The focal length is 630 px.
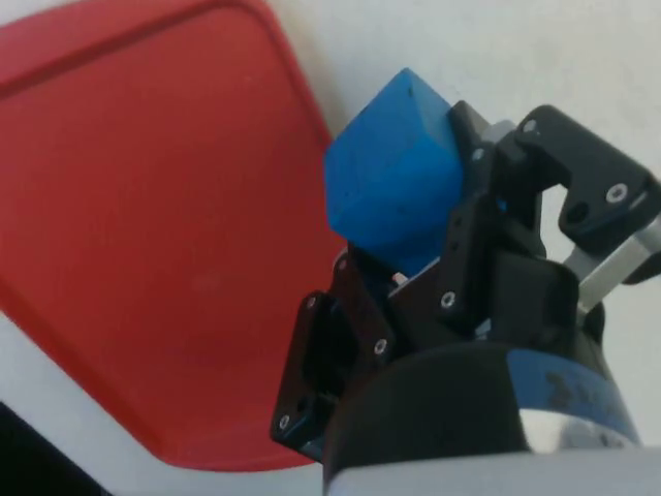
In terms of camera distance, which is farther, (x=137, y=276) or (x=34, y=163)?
(x=137, y=276)

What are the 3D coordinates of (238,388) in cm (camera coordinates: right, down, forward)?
(-7.7, 10.5, 51.0)

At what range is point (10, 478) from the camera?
1.964ft

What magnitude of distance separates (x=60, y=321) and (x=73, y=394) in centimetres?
8.9

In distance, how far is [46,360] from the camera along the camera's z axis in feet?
1.606

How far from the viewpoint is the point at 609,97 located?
34.7 centimetres

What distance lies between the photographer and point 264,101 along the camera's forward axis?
1.137 feet

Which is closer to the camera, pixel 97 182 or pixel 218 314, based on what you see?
pixel 97 182

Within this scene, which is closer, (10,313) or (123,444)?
(10,313)

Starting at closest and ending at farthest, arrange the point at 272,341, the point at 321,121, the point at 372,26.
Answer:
the point at 372,26
the point at 321,121
the point at 272,341

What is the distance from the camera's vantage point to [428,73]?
33.8 cm

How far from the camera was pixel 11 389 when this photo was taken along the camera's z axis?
1.682 ft

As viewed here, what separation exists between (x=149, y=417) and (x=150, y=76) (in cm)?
30.9

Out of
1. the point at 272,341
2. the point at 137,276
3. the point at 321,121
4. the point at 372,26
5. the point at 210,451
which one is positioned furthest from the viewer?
the point at 210,451

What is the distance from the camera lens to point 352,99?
34.7 centimetres

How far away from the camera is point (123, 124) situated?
0.355 metres

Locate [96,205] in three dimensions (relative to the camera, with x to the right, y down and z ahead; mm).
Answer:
(-146, -33, 391)

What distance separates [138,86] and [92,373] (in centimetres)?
25.0

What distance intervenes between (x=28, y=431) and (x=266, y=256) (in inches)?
11.76

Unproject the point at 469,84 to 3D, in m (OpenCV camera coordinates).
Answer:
(0.074, -0.094, 0.341)

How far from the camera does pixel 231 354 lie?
48.4 cm

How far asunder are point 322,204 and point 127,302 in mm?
162

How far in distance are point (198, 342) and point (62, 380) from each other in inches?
4.88
